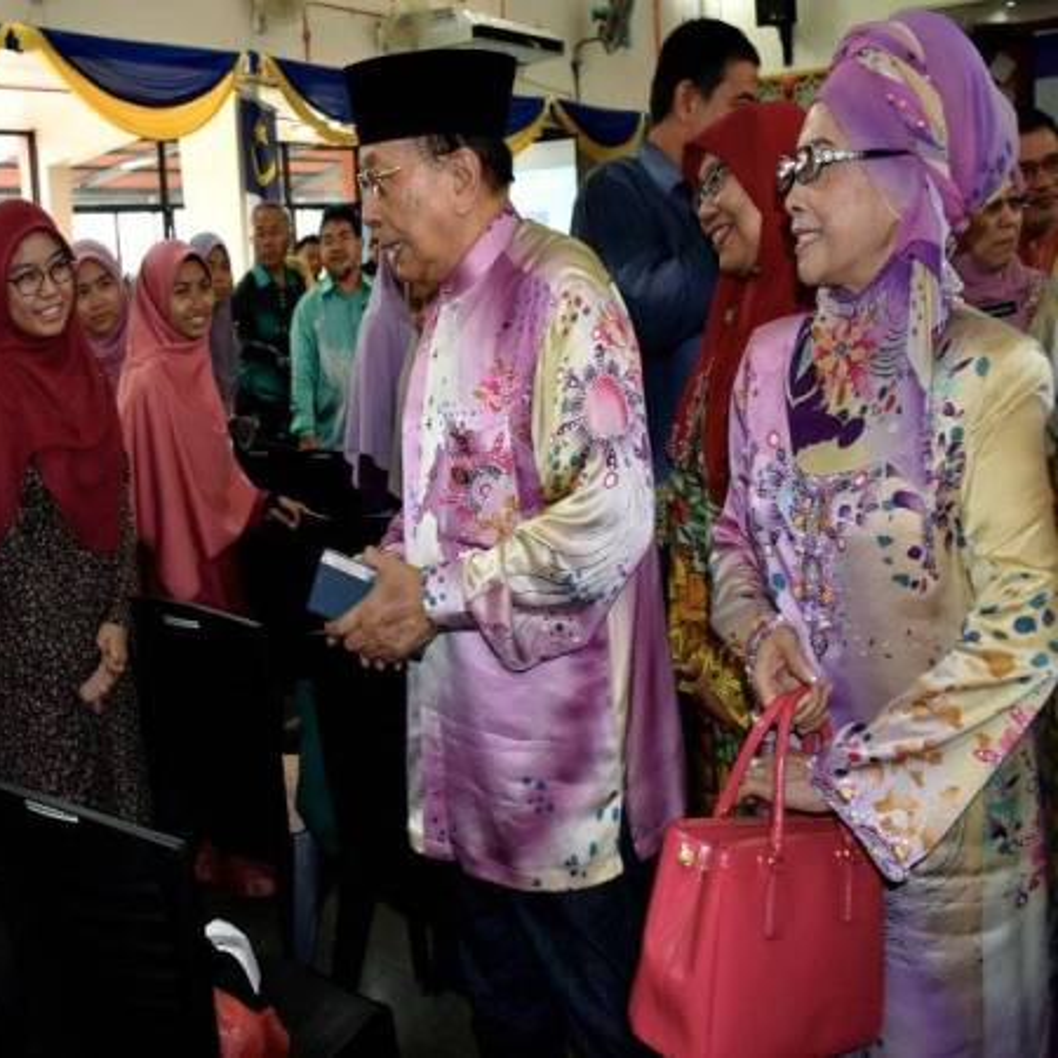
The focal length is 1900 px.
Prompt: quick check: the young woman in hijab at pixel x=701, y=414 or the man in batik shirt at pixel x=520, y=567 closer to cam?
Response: the man in batik shirt

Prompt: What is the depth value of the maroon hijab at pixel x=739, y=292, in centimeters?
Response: roughly 228.2 centimeters

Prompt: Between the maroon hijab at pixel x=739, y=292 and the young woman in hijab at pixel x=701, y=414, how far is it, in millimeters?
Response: roughly 170 millimeters

